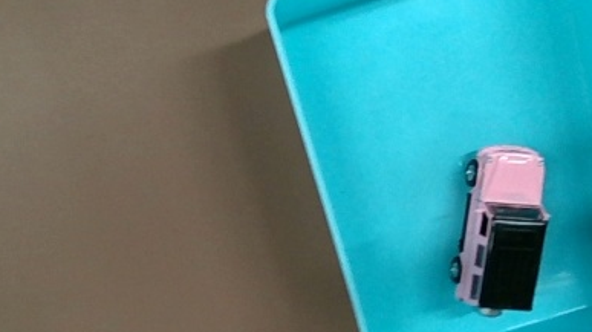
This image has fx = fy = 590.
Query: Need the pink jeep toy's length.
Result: 13.0 centimeters
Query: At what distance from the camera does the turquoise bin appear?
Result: 45.6 centimeters
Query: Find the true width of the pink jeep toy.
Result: 5.8 centimeters
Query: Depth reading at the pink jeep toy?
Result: 44.1 centimeters
